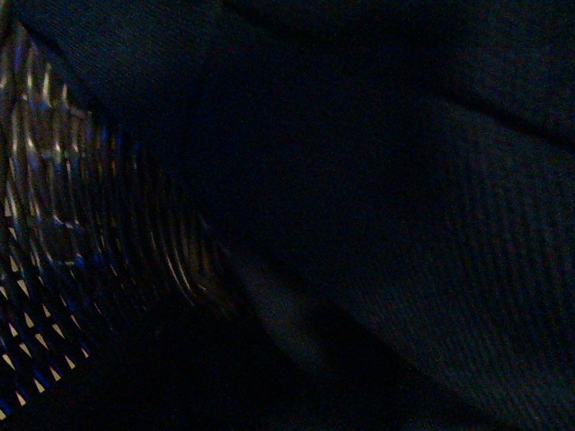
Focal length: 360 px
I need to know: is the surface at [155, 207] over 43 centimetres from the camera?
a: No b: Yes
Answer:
a: No
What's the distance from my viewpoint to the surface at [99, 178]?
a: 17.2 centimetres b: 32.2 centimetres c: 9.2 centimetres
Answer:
a: 17.2 centimetres
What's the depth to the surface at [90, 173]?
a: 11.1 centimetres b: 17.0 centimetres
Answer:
b: 17.0 centimetres
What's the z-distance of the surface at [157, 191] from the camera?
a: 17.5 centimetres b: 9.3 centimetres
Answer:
a: 17.5 centimetres
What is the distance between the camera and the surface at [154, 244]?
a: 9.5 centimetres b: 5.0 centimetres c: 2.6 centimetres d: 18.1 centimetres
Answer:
d: 18.1 centimetres
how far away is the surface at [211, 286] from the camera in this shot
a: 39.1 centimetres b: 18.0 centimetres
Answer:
b: 18.0 centimetres
